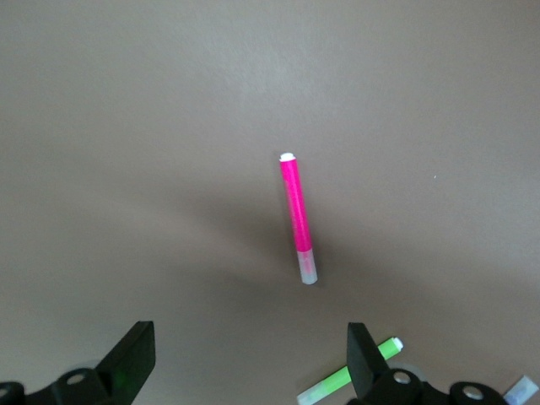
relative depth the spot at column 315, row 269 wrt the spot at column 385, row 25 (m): 0.049
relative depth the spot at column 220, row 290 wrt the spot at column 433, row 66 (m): 0.049
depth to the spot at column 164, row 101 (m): 0.307
